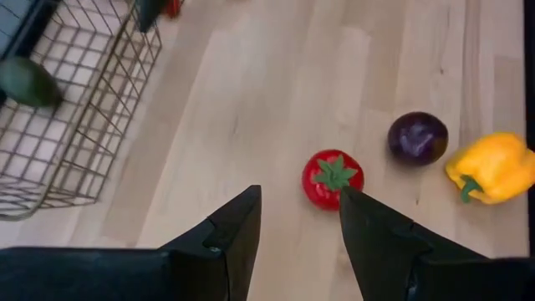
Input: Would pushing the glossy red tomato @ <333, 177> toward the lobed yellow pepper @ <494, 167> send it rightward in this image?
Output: Yes
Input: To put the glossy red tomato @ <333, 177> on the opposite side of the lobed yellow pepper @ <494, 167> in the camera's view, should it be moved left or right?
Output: Right
